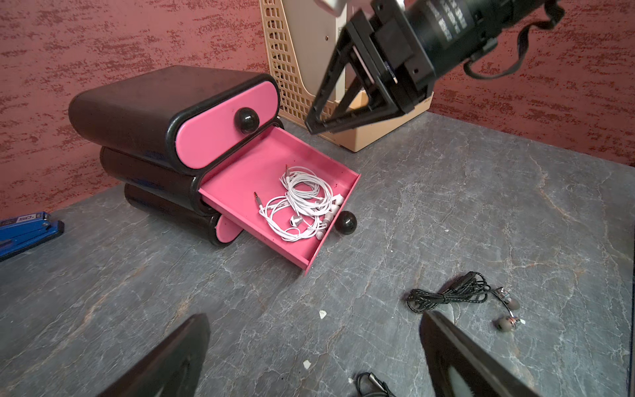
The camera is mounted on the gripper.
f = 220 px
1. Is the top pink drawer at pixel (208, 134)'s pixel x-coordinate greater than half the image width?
no
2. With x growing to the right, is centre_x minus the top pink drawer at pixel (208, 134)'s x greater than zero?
yes
